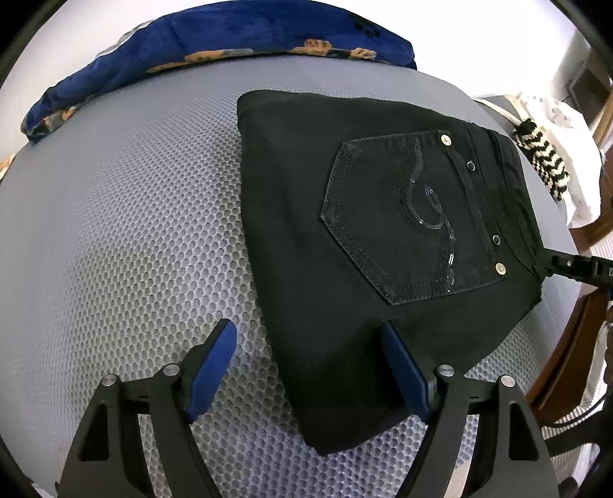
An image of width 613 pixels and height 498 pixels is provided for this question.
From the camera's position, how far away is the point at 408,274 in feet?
0.399

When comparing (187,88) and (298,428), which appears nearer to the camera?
(298,428)

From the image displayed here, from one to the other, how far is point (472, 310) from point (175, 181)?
217 mm

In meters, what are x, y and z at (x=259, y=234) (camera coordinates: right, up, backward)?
(-0.026, 0.013, -0.124)

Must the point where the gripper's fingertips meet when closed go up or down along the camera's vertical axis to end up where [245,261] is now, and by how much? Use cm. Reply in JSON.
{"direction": "up", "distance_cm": 3.3}

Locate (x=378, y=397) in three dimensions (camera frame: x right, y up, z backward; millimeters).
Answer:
(33, -66, -93)

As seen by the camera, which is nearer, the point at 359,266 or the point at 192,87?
the point at 359,266

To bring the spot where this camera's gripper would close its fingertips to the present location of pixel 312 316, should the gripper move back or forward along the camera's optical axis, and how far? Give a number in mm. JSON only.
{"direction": "back", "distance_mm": 22}

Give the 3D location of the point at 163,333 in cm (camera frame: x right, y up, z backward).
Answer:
(-7.7, -4.0, -10.5)

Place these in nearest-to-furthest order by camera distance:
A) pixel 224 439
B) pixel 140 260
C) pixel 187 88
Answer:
1. pixel 224 439
2. pixel 140 260
3. pixel 187 88

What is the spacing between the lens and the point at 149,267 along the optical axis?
0.388ft

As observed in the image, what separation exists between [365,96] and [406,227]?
0.720 feet

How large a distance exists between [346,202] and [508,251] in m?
0.137

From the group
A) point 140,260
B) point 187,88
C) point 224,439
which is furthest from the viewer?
point 187,88

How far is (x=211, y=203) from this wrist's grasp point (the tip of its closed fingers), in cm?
9.4

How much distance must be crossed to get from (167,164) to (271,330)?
15.1 cm

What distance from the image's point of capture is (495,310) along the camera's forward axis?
0.115 meters

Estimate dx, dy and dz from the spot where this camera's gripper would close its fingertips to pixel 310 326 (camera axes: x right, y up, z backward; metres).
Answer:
(0.002, 0.003, 0.024)

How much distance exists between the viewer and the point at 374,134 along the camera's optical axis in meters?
0.153

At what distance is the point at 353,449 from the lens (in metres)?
0.089

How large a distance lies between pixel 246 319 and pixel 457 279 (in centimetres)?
12.4

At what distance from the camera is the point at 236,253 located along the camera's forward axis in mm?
130

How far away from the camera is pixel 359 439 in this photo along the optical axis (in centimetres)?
8.6

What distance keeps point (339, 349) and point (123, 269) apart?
13.5cm

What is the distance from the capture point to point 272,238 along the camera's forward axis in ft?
0.402

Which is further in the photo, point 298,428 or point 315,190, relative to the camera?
point 315,190

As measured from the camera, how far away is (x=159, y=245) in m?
0.123
